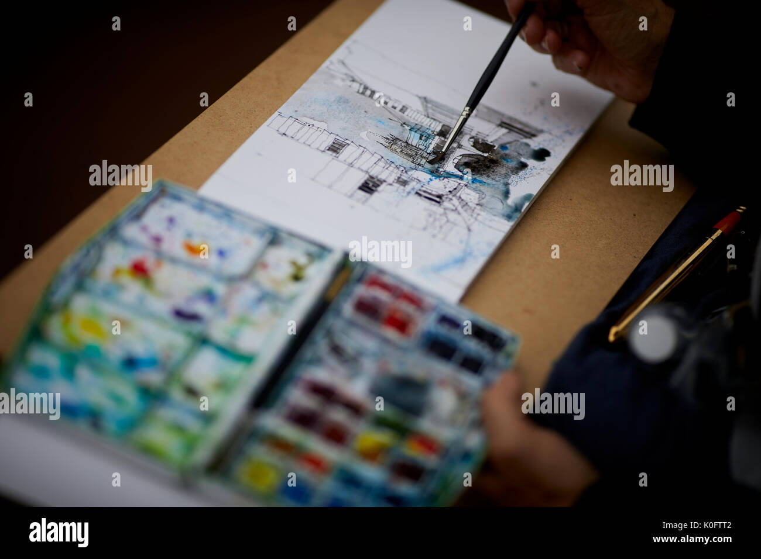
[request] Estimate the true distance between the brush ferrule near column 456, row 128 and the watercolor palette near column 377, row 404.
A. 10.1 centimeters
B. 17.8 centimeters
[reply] B. 17.8 centimeters
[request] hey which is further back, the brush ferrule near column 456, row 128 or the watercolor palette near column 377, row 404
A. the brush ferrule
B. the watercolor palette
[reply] A. the brush ferrule
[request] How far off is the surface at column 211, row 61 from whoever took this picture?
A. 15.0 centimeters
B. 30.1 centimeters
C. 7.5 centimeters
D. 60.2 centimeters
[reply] D. 60.2 centimeters
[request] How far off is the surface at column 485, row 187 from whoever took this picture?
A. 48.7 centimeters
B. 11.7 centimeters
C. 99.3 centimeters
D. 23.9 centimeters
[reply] A. 48.7 centimeters
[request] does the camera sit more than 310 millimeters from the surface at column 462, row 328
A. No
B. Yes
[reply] B. Yes
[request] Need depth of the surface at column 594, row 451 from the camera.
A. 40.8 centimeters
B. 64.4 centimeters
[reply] A. 40.8 centimeters
